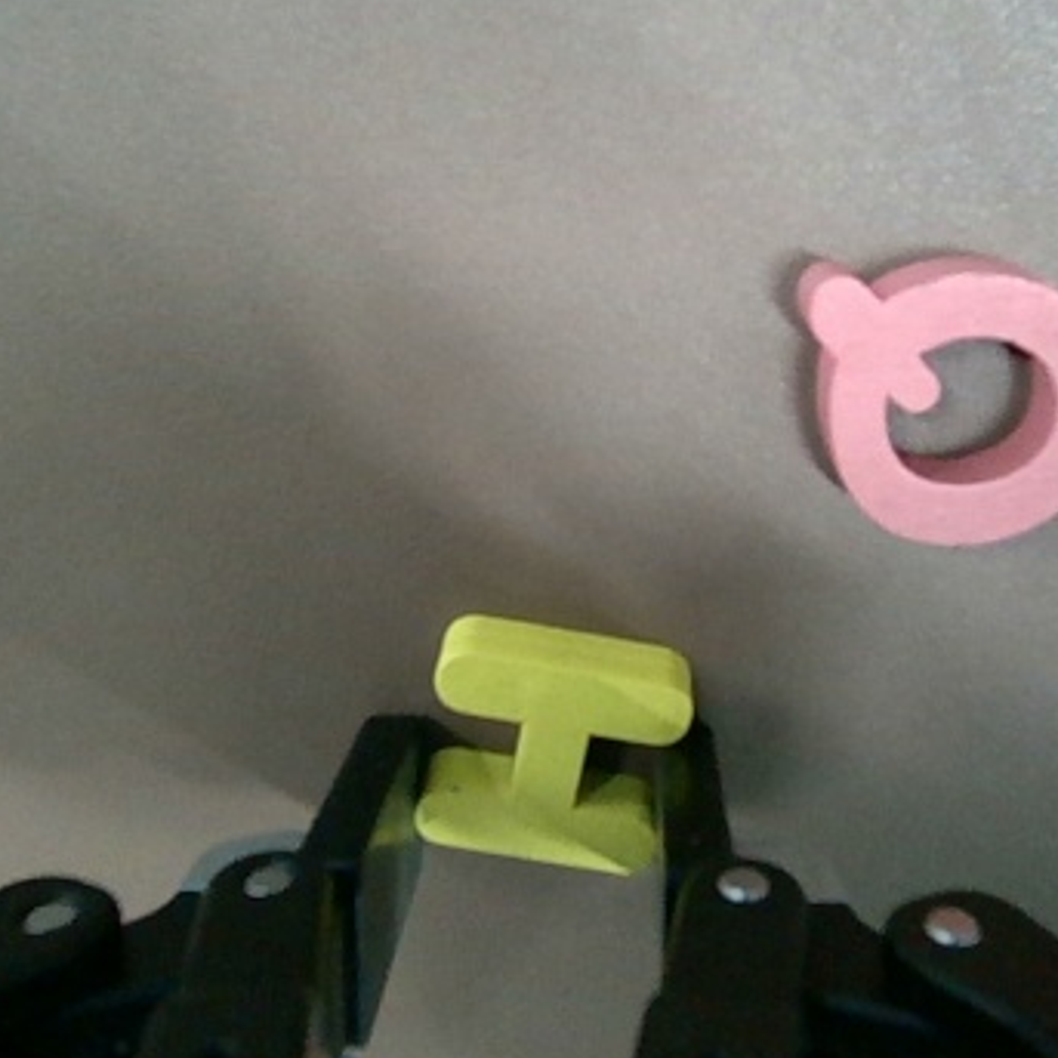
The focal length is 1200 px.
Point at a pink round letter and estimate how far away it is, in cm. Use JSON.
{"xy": [880, 328], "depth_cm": 13.0}
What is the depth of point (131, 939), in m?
0.115
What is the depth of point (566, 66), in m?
0.128
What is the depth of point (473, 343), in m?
0.138
